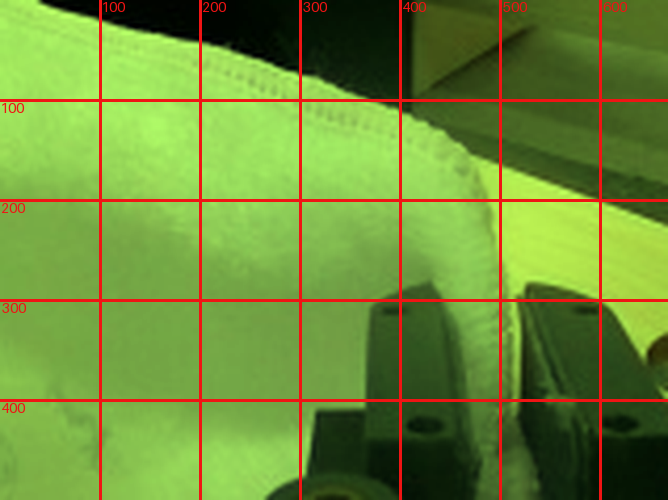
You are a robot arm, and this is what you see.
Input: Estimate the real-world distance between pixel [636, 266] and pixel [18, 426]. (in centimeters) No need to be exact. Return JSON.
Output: {"result_cm": 34}
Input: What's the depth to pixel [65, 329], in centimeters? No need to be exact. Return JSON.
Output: {"result_cm": 19}
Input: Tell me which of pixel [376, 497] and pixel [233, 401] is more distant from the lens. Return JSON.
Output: {"result": "pixel [233, 401]"}
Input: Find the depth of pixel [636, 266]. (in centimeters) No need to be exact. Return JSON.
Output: {"result_cm": 46}
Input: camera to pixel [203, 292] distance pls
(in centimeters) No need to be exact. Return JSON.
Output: {"result_cm": 16}
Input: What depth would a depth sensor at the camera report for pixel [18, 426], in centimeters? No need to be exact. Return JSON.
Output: {"result_cm": 20}
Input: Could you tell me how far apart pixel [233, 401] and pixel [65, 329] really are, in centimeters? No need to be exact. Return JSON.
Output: {"result_cm": 5}
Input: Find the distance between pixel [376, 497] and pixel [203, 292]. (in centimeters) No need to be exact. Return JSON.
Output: {"result_cm": 10}
